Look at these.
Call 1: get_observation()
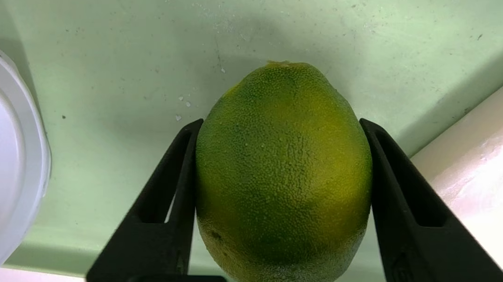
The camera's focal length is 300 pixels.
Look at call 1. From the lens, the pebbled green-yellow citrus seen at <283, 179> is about 8.3cm away.
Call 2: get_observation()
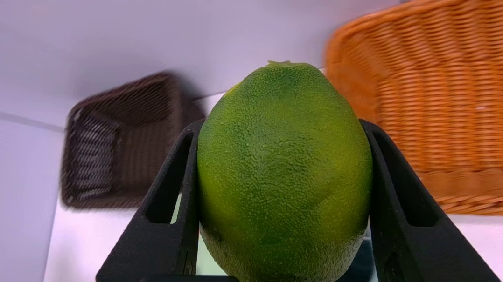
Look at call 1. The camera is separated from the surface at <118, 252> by 7.0cm.
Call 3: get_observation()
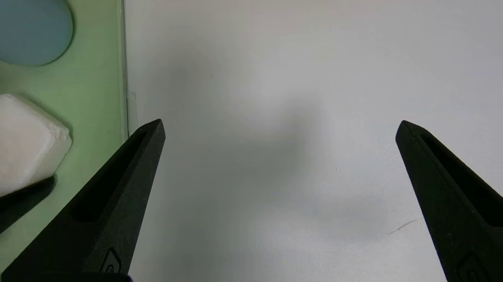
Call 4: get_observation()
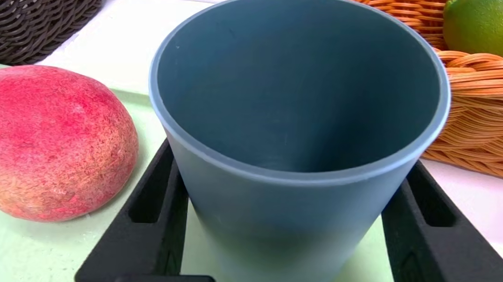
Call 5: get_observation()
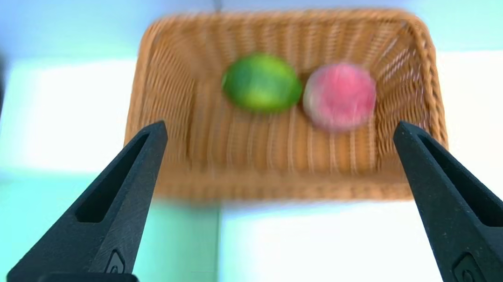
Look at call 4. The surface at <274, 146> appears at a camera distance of 14.5cm.
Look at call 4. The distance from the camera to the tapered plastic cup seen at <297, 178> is 5.3cm.
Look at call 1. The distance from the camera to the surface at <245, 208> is 8.5cm.
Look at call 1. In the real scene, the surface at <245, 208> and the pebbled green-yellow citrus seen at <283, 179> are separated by 1.4cm, point to point.
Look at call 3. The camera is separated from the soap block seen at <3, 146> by 21.3cm.
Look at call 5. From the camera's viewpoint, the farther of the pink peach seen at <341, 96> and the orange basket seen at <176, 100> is the orange basket.
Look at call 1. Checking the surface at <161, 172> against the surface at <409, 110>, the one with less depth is the surface at <161, 172>.
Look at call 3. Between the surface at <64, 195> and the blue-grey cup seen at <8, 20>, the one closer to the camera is the blue-grey cup seen at <8, 20>.
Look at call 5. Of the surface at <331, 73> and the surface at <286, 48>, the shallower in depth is the surface at <331, 73>.
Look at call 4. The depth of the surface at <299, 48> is 10.7cm.
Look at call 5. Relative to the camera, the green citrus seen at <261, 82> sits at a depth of 31.1cm.
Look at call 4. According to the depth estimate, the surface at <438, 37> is 24.4cm from the camera.
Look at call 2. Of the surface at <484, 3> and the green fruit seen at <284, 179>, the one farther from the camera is the surface at <484, 3>.
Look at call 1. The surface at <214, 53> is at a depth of 12.6cm.
